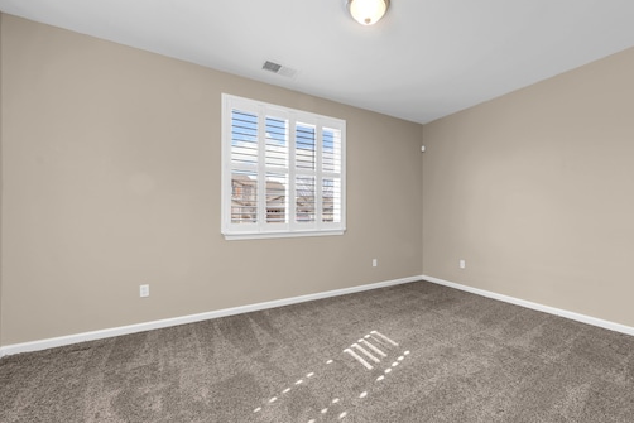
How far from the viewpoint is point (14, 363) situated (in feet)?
7.99

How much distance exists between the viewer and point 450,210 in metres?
4.42

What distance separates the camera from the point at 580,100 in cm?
291

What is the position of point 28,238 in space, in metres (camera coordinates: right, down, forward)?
(-2.36, 0.22, 2.63)

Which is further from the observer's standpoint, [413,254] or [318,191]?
[413,254]

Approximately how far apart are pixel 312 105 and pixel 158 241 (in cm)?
244

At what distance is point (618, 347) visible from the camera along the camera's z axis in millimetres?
2283

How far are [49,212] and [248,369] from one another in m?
2.15

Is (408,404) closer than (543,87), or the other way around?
(408,404)

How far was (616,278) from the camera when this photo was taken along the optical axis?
2630 mm

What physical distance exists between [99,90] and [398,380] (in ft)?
11.5

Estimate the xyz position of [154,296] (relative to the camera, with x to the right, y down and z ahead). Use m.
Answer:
(-1.58, 0.84, 3.04)

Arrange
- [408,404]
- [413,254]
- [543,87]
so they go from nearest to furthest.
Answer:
[408,404]
[543,87]
[413,254]

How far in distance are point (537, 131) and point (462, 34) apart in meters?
1.70

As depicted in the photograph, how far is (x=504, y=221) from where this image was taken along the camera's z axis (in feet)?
12.0

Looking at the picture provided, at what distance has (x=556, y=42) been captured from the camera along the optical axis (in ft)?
8.26

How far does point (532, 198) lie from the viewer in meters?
3.37

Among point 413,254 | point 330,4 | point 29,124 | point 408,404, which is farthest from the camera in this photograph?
point 413,254

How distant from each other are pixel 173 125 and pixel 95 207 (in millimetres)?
1044

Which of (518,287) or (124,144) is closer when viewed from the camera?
(124,144)

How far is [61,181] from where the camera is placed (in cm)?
273

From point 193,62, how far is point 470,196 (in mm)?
3911

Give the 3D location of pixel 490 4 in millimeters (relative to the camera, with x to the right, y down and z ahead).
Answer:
(1336, -1578, 2124)
